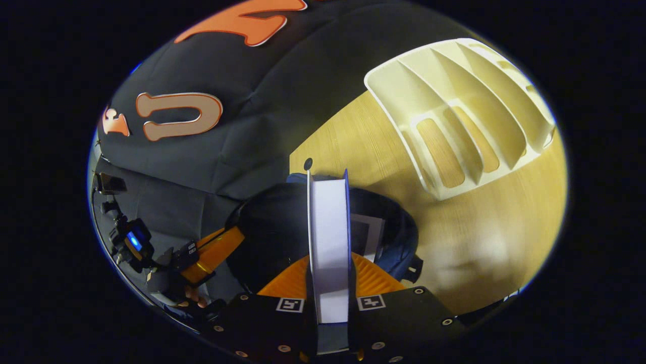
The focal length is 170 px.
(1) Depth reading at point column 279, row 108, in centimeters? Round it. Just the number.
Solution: 46
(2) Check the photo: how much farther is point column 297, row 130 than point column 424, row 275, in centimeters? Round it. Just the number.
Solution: 35
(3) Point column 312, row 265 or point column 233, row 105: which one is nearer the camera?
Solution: point column 312, row 265
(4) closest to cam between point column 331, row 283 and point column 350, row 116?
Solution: point column 331, row 283
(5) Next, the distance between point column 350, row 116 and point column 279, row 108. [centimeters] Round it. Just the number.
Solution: 24
